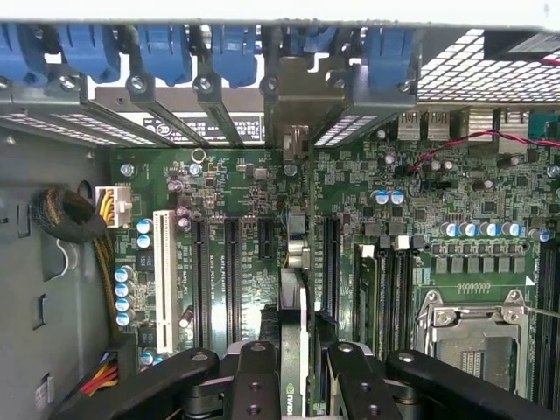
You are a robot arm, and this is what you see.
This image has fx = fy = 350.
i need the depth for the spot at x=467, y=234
It's roughly 21.3 cm from the lens.
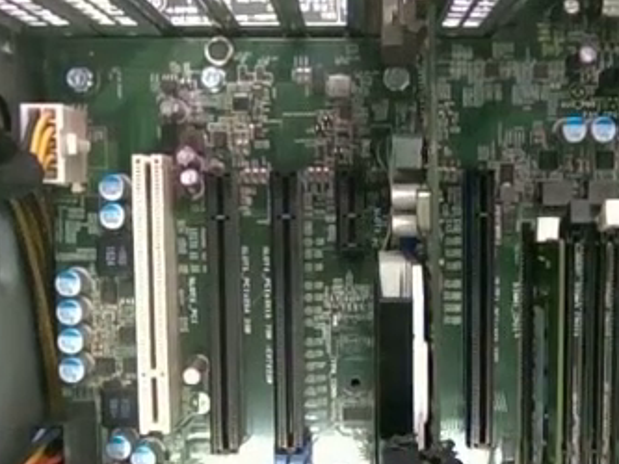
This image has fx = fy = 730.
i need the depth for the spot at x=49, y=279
It's roughly 23.9 cm from the lens.
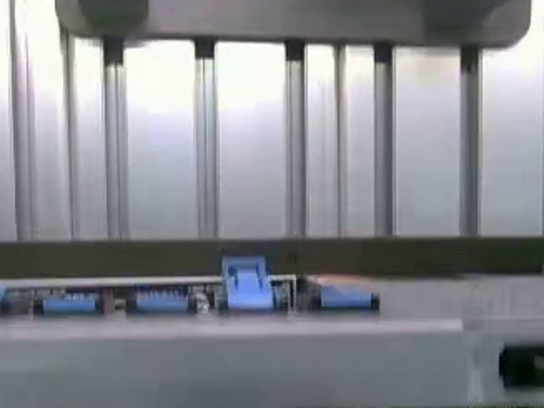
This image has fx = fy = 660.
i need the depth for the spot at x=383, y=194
It's roughly 30.0 cm from the lens.
